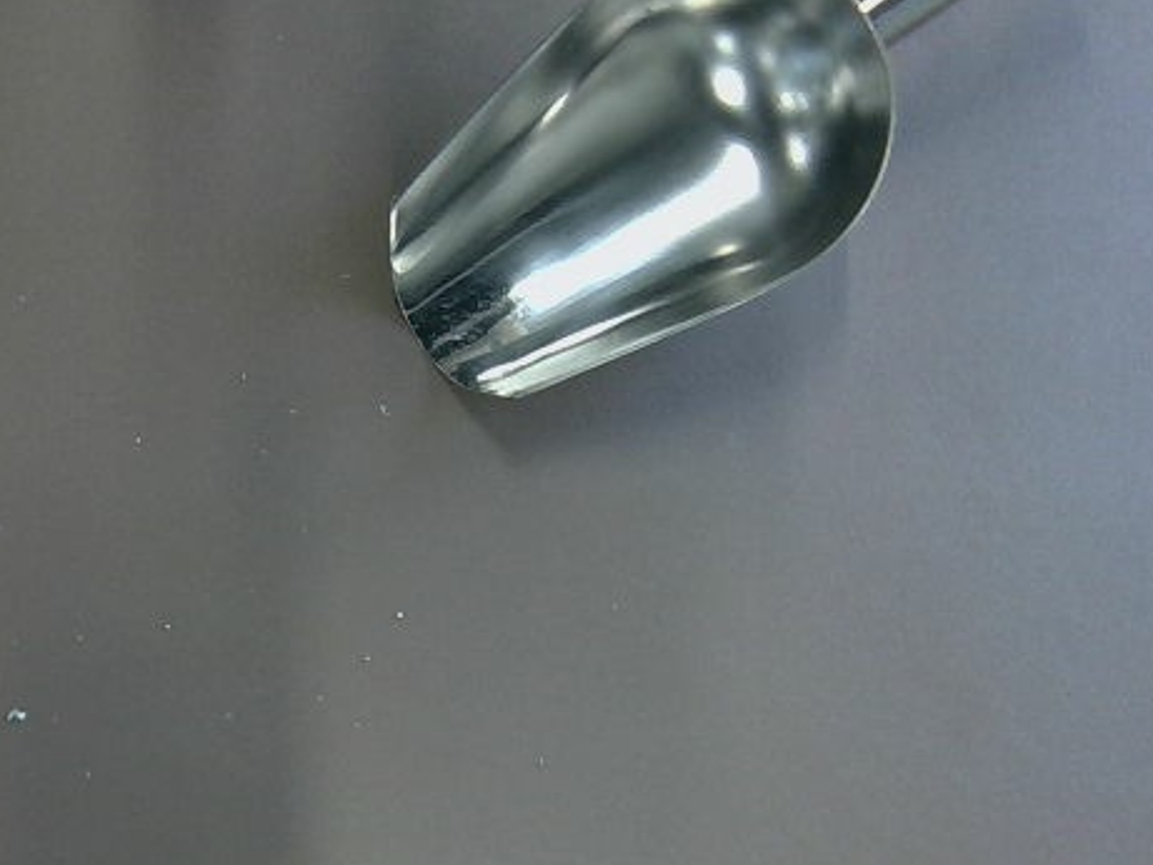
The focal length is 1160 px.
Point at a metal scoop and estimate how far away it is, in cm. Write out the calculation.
Pixel: (651, 178)
Endpoints: (580, 11), (822, 253)
Size in the image = √((822 − 580)² + (253 − 11)²) = 342 px
Real size ≈ 9.6 cm
Distance from the camera = focal length × real size ÷ size in the image = 1160 × 9.6 ÷ 342 = 32.6 cm
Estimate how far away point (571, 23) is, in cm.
32.5
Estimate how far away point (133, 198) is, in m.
0.357
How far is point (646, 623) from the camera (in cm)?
35.2
